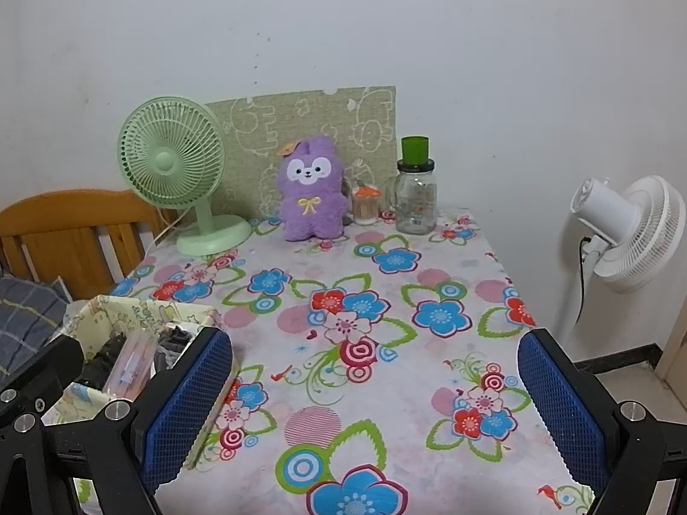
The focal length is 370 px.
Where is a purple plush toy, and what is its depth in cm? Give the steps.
Pixel: (314, 205)
Edges: (280, 191), (341, 186)
Size in pixels = √((341 - 280)² + (191 - 186)²) = 61 px
True size ≈ 12.5 cm
Distance = focal length · true size / size in pixels = 370 · 12.5 / 61 = 75.8 cm
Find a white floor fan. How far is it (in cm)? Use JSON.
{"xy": [637, 225], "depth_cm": 67.1}
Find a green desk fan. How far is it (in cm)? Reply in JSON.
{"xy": [170, 142], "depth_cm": 56.7}
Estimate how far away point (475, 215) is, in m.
0.879
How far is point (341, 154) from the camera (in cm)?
81.6
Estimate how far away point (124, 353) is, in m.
0.336
